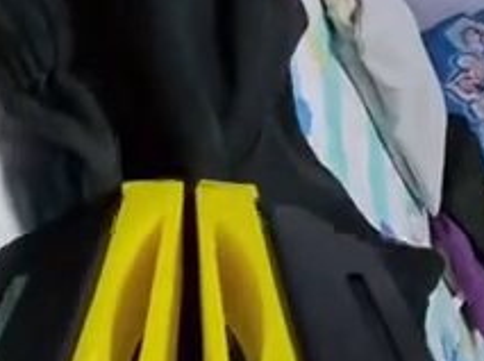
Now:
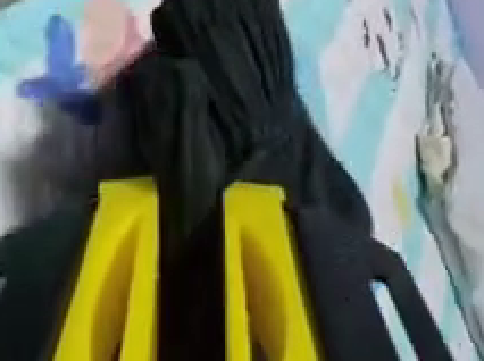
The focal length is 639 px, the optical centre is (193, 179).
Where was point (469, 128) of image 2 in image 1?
out of view
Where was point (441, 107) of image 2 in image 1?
out of view
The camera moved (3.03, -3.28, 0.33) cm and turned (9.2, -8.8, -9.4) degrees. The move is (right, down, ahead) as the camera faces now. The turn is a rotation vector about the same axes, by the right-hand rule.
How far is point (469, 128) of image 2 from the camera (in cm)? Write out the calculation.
Match in image 1: out of view, so can't triangulate
Depth ~ 90.1 cm
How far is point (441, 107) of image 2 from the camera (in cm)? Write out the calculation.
Match in image 1: out of view, so can't triangulate
Depth ~ 92.3 cm
